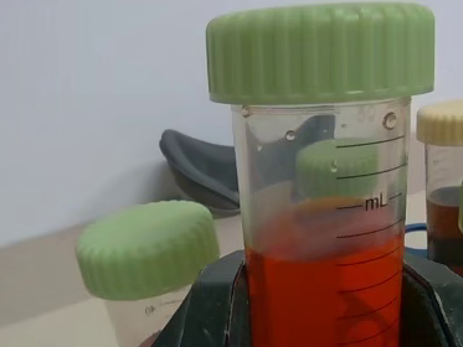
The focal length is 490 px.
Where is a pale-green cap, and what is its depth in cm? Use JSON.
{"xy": [337, 51], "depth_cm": 6.5}
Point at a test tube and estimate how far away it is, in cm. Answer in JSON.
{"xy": [319, 81], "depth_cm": 6.6}
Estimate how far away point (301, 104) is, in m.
0.07
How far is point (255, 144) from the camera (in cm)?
7.7
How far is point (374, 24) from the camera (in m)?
0.07
